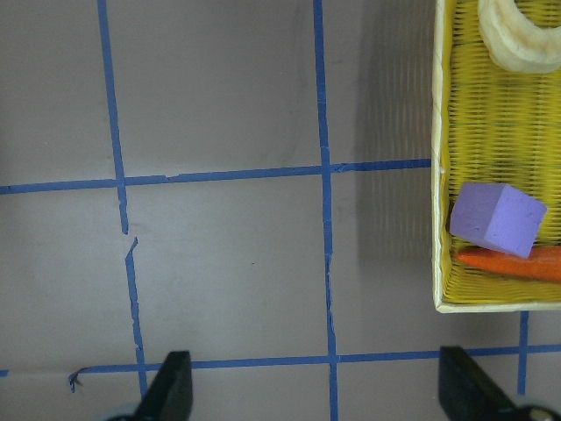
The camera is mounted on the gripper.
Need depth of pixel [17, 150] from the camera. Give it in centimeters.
47.6
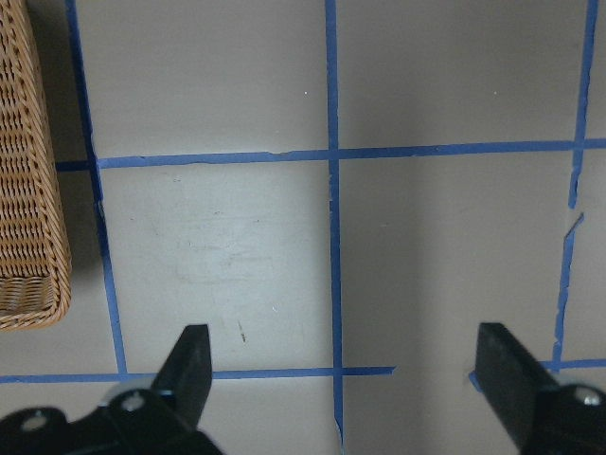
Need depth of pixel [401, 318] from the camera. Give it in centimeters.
46.7
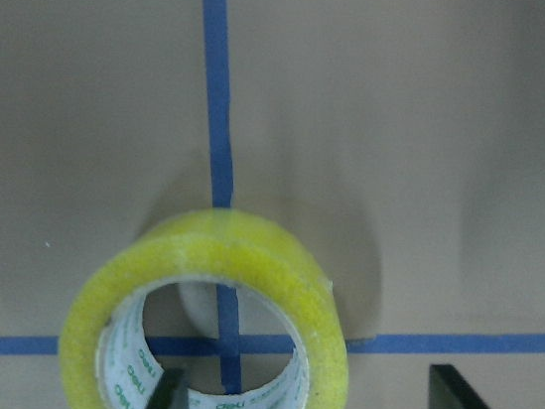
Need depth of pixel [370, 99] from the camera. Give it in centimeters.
19.5
